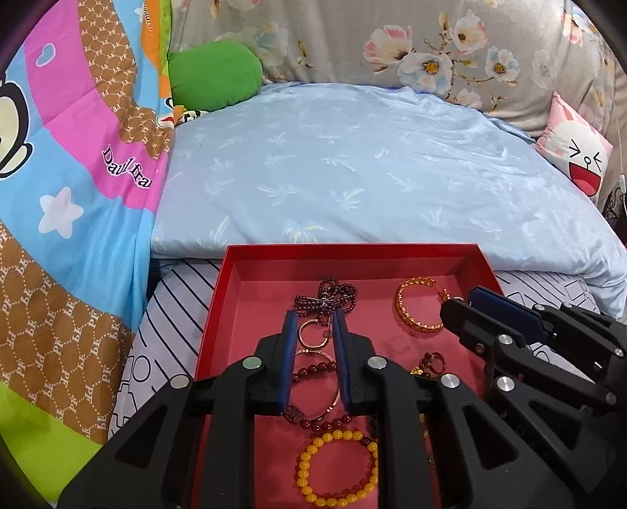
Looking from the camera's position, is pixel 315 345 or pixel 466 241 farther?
pixel 466 241

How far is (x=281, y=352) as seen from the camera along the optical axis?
8.4cm

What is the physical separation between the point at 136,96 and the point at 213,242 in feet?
1.34

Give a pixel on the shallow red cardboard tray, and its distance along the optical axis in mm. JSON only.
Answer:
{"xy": [231, 309], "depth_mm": 197}

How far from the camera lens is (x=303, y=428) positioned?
141mm

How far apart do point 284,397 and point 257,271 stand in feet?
0.54

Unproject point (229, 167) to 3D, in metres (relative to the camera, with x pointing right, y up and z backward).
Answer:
(-0.119, 0.123, -0.312)

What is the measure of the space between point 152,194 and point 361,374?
1.019 feet

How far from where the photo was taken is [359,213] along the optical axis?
24.9 cm

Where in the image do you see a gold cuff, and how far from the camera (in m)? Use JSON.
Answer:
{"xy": [415, 309], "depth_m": 0.207}

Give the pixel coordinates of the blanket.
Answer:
[78,157]

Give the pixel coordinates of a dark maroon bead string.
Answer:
[325, 298]

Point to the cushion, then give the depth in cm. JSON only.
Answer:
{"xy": [216, 74], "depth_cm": 53.9}

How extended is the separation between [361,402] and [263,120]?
21.52 inches

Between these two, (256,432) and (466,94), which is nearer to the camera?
(256,432)

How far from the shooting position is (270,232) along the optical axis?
8.77 inches

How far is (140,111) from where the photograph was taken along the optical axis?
1.041ft

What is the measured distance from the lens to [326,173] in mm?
301

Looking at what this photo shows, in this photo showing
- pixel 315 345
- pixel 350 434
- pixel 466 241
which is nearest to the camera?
pixel 350 434

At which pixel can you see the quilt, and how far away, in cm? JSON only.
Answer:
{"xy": [353, 168], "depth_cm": 31.2}

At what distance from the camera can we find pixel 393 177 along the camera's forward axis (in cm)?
30.2

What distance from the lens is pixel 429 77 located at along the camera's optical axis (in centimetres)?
65.5

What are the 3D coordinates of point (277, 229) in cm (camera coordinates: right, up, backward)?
(-3.4, 2.3, -22.6)
